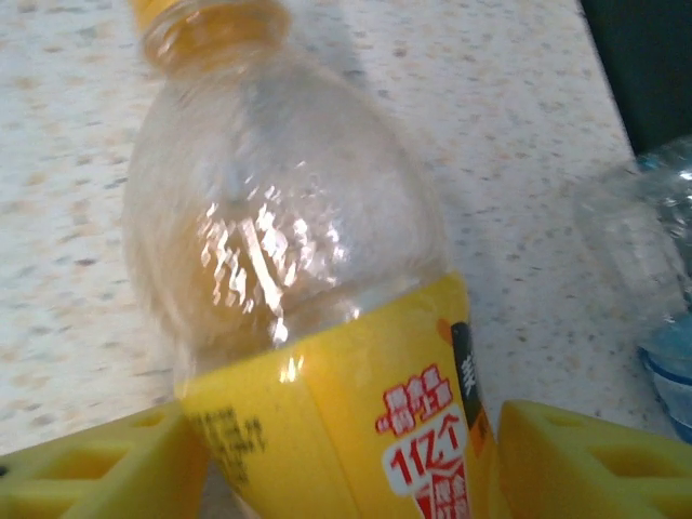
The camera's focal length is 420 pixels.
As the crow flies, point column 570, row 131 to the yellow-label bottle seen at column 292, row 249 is 0.157 meters.
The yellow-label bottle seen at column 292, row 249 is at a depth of 0.073 meters.
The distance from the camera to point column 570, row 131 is 0.177 meters.
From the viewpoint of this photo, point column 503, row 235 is 0.156 meters away.
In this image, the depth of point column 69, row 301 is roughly 0.102 meters.
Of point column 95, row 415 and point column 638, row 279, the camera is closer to point column 95, row 415.
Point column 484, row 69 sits 0.164 meters from the camera.
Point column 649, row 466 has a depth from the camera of 0.068 meters.
